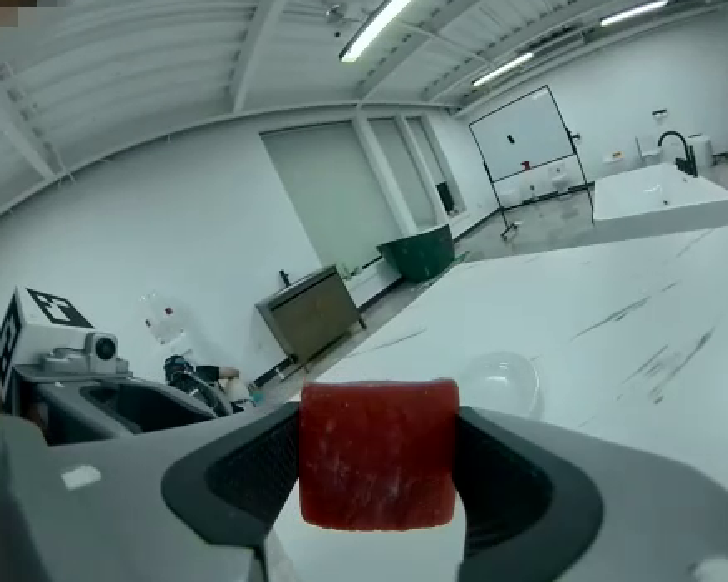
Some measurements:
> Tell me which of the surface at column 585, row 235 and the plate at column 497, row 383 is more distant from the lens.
The more distant is the surface at column 585, row 235.
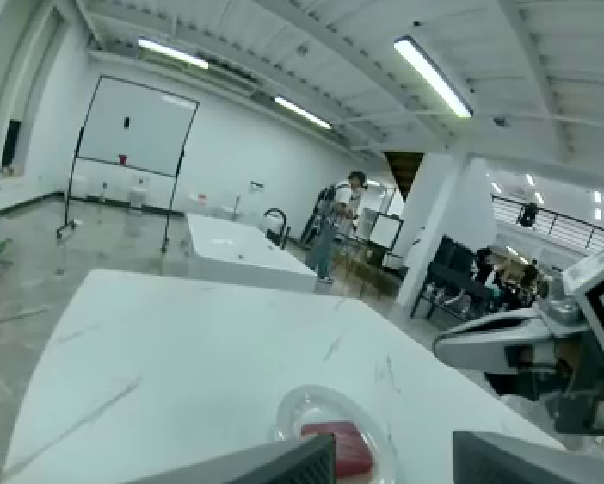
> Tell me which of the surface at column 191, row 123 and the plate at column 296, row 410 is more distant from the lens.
The more distant is the surface at column 191, row 123.
